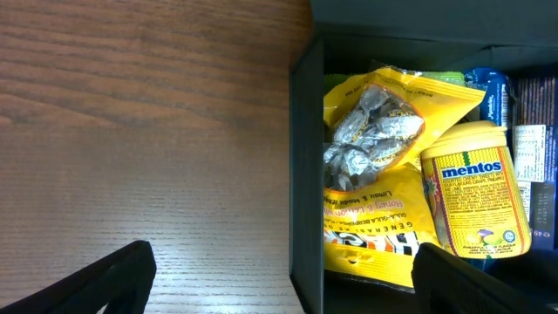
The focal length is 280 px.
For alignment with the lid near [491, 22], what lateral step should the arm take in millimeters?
right by 142 mm
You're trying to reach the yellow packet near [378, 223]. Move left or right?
right
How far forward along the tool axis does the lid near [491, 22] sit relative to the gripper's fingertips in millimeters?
139 mm
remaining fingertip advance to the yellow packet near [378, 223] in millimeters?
73 mm
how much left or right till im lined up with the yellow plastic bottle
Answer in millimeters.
right by 134 mm
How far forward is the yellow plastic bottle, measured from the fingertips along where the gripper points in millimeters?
75 mm
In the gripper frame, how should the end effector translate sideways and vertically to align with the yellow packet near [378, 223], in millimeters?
right by 63 mm and down by 45 mm
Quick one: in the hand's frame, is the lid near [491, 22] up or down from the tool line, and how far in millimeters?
up by 71 mm
